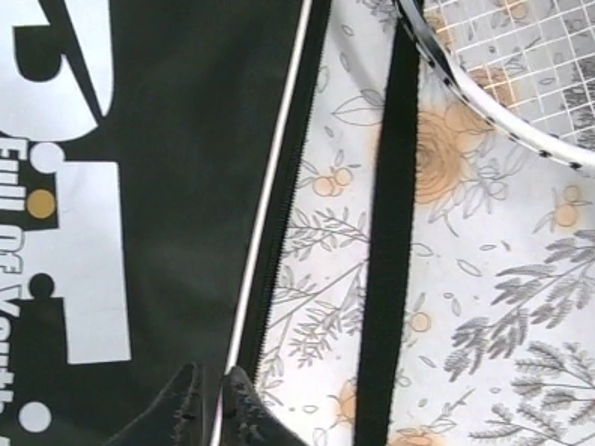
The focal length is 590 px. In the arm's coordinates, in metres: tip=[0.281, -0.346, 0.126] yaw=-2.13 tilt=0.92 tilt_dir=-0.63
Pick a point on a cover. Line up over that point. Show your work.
Cover: at (187, 119)
Spot straight below the gripper: (189, 361)
Gap right in the picture ≈ -0.003 m
Gap up in the picture ≈ 0.103 m
Picture right, in the arm's axes = (cos(yaw), sin(yaw)) = (cos(-2.13), sin(-2.13)) = (-0.531, -0.848)
Picture up, in the arm's axes = (-sin(yaw), cos(yaw)) = (0.848, -0.531)
Move = gap right × picture right + gap up × picture up = -0.003 × (-0.531, -0.848) + 0.103 × (0.848, -0.531) = (0.089, -0.052) m
New position = tip + move = (0.281, -0.346) + (0.089, -0.052) = (0.370, -0.398) m
Distance to move = √(0.089² + (-0.052)²) = 0.103 m
Lined up before the move (within 0.02 m)? 0.103 ≥ 0.02, so no
